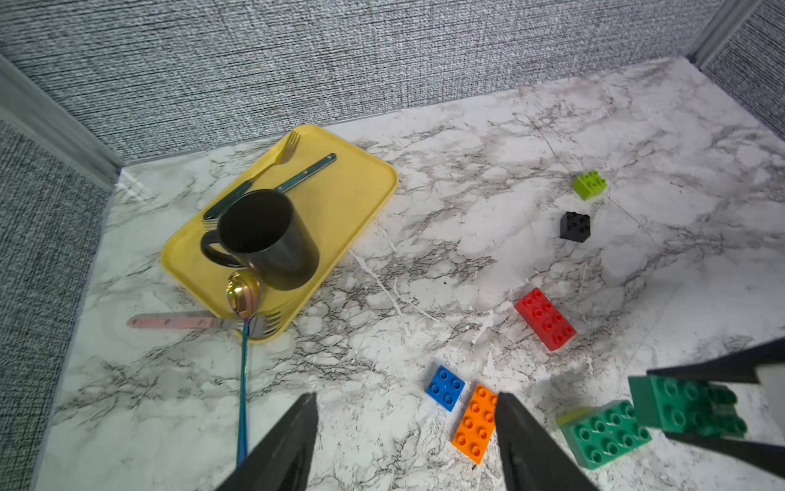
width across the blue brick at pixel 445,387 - 3 centimeters.
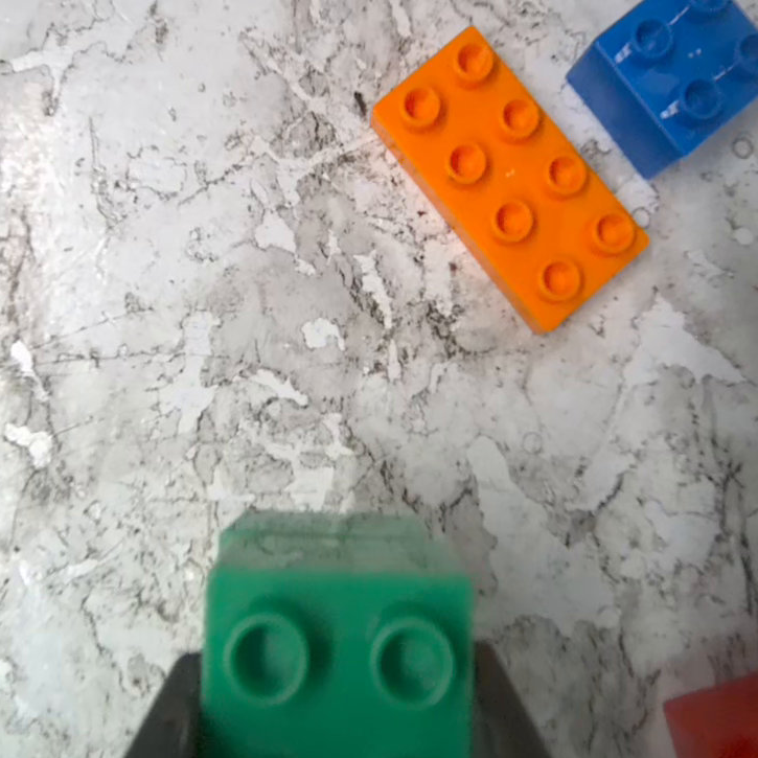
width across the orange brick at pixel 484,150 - 3 centimeters.
